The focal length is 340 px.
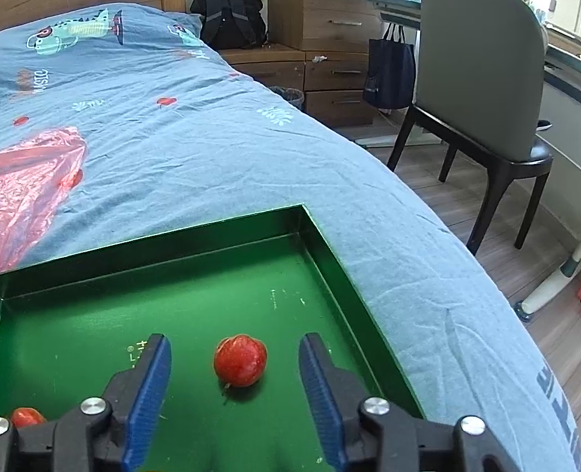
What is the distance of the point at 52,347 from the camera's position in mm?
200

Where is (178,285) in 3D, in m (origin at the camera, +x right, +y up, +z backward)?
(-0.089, -0.039, -0.257)

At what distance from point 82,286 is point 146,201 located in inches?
4.93

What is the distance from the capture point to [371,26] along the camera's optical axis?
1467 millimetres

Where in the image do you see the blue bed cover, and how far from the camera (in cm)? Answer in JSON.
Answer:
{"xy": [189, 127], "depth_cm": 49.3}

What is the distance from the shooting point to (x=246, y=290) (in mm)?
260

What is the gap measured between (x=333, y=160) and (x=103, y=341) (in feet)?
1.093

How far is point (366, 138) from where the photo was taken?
168.4 centimetres

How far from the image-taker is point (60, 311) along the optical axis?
225 mm

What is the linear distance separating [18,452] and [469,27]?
100.9 cm

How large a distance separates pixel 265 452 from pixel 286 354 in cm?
7.0

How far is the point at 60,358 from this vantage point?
195 millimetres

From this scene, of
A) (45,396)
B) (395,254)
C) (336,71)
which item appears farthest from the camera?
(336,71)

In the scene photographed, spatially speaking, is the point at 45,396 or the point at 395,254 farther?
the point at 395,254

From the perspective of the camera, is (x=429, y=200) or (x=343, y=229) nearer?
(x=343, y=229)

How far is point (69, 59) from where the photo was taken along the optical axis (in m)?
0.840

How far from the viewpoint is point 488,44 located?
639mm

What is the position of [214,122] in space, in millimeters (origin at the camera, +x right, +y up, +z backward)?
(-118, 184, -513)
